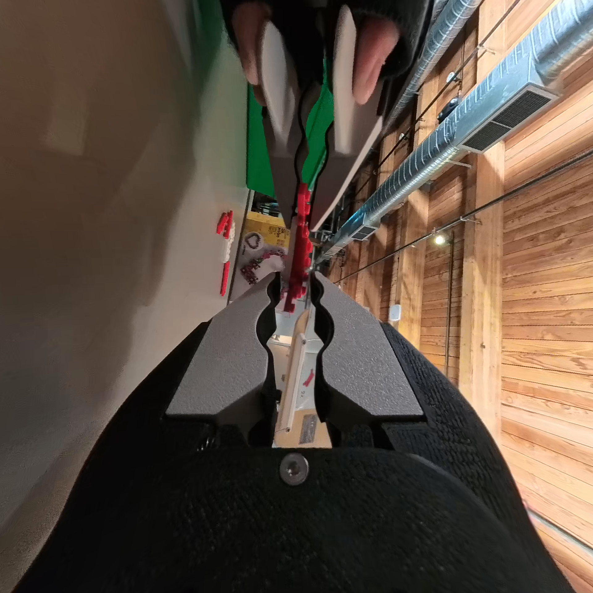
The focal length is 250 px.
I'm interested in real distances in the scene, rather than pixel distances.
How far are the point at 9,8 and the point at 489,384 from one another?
129.11 inches

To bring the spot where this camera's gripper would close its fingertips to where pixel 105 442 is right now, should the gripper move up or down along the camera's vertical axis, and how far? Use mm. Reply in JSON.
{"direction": "down", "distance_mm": 48}

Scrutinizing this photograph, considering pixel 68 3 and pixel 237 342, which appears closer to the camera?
pixel 68 3

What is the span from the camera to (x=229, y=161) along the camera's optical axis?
238 millimetres

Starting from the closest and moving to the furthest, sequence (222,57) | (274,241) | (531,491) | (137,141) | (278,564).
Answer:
(278,564)
(137,141)
(222,57)
(274,241)
(531,491)

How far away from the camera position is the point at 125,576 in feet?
0.125

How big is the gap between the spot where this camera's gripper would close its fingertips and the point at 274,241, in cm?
42.1

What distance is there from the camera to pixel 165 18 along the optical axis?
0.080 metres

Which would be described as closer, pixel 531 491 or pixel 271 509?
pixel 271 509

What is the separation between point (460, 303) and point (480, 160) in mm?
1681

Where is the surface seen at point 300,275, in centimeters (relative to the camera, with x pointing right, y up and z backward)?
(0.2, 1.1, -13.0)

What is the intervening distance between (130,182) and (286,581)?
0.101 metres

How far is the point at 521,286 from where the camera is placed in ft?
8.176

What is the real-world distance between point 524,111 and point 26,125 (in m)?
3.201

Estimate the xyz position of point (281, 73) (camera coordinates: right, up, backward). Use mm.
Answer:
(-7, 99, -110)

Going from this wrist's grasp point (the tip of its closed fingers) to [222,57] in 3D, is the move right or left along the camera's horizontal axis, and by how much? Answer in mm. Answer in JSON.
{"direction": "left", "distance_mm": 45}

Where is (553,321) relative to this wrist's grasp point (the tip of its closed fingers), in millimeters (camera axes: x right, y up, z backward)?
(2251, -231, -2022)

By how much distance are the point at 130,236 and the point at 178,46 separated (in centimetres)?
7.5

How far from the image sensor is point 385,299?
4.921 meters

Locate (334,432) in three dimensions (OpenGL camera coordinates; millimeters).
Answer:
(73, -259, -475)

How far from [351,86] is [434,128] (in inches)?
213.81

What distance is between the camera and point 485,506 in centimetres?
4.8

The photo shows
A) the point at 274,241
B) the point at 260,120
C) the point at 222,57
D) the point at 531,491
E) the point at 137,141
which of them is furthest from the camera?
the point at 531,491

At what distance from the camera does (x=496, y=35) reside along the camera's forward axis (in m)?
3.166

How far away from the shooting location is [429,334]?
11.868 ft

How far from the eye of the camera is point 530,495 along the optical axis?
2.120m
